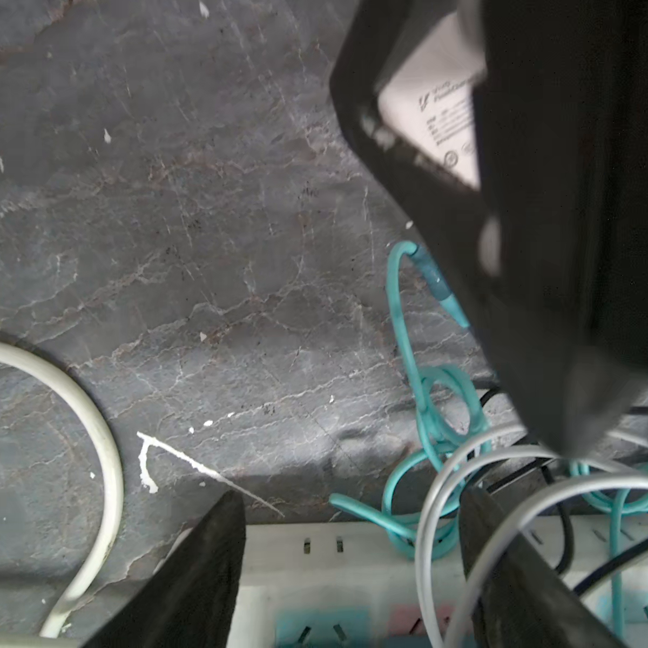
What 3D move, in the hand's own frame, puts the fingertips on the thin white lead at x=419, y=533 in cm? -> right: 2.6 centimeters, down: 4.3 centimeters, forward: 2.3 centimeters
